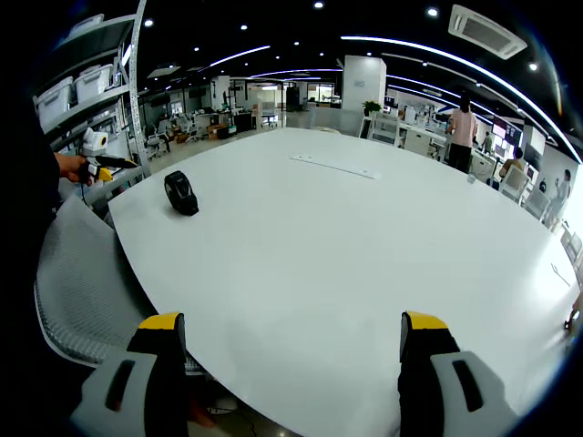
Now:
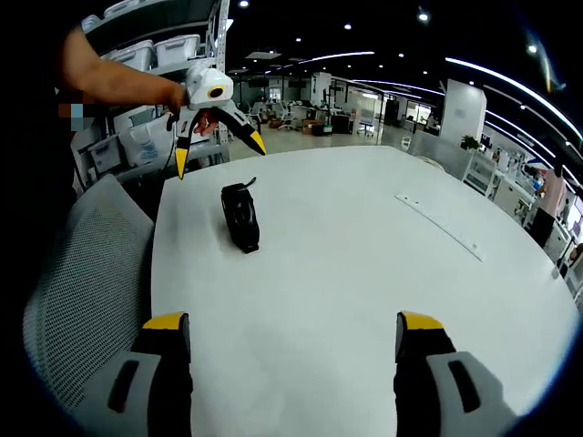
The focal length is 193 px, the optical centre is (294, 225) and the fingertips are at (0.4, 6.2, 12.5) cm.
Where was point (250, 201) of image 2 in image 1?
[187, 180]
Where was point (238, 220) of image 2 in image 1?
[181, 194]
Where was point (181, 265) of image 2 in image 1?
[146, 242]
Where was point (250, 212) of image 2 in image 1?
[188, 187]
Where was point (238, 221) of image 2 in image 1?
[181, 194]
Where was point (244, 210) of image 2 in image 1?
[184, 184]
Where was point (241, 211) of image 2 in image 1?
[183, 185]
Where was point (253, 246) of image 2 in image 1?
[195, 209]
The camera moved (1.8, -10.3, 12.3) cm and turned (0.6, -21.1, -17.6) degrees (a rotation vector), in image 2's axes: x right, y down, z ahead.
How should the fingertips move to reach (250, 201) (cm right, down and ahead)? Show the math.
Match in image 1: (187, 180)
Lens distortion: too large to triangulate
Estimated depth ≈ 28.8 cm
Right of the camera ≈ -6.7 cm
Down from the camera ≈ -3.7 cm
Offset = (right, down, depth) - fingertips = (-6.7, -3.7, 28.8) - (0.4, 6.2, 12.5) = (-7.1, -9.9, 16.3) cm
Between the fingers? no
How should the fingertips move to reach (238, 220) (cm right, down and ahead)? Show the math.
Match in image 1: (181, 194)
Lens distortion: too large to triangulate
Estimated depth ≈ 28.5 cm
Right of the camera ≈ -8.6 cm
Down from the camera ≈ -0.8 cm
Offset = (right, down, depth) - fingertips = (-8.6, -0.8, 28.5) - (0.4, 6.2, 12.5) = (-9.0, -7.0, 16.0) cm
Between the fingers? no
